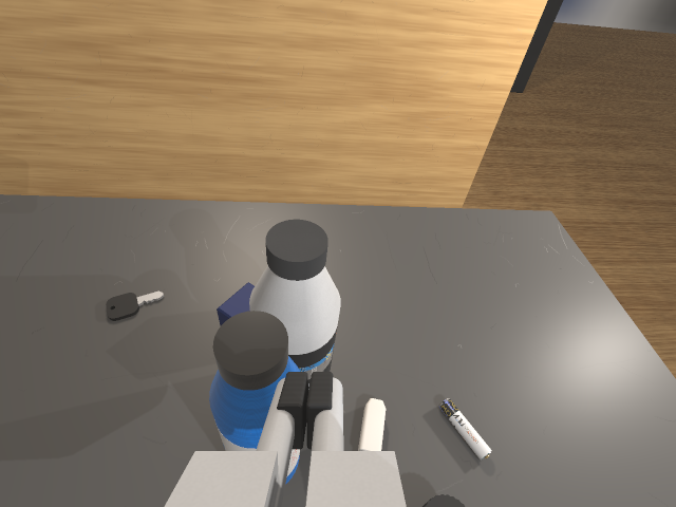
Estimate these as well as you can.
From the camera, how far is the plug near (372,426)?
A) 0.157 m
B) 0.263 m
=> B
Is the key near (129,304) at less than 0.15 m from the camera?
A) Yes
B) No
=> B
